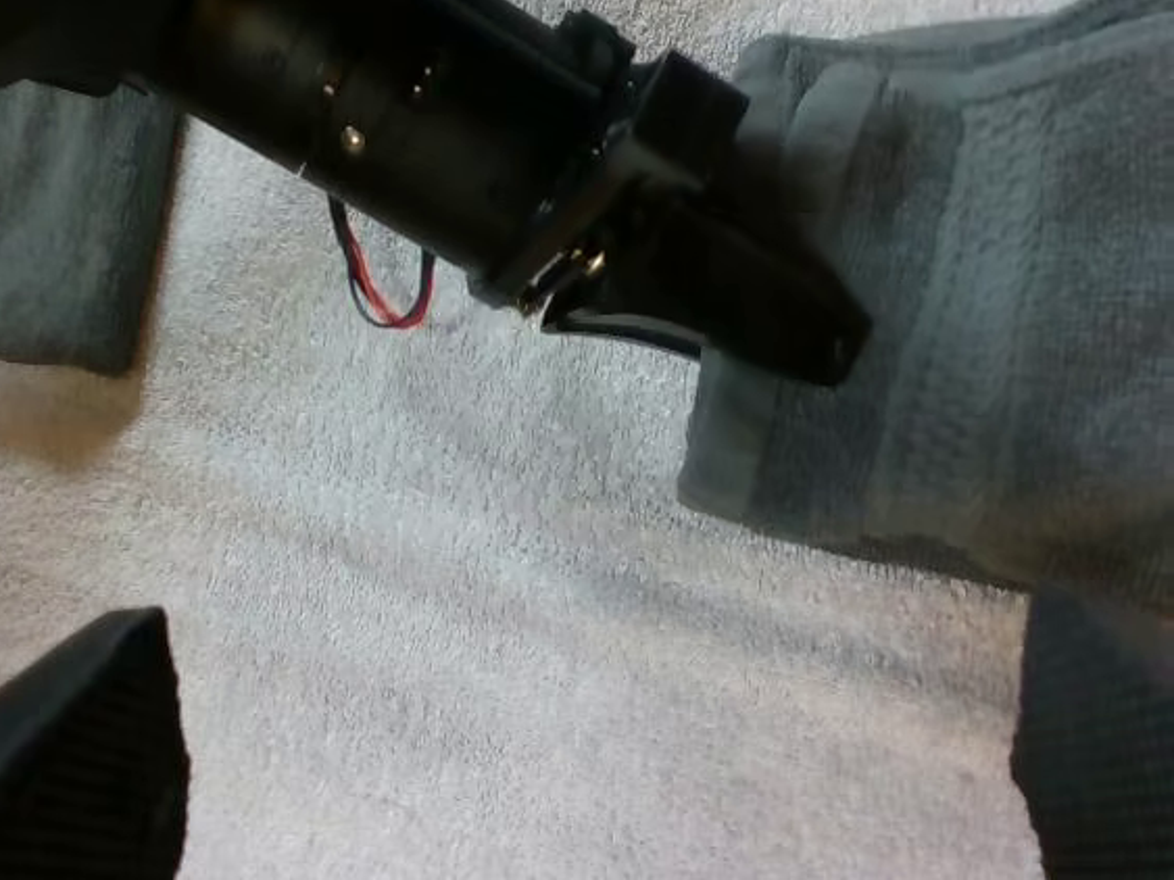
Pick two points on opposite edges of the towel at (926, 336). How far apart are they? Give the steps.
Actual size ≈ 14.6 cm
Opposite edges: (926, 30), (926, 559)
Size in the image = 559 - 30 = 529 px
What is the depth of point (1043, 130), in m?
0.31
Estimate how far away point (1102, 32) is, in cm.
31.1
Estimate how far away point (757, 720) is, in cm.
34.8
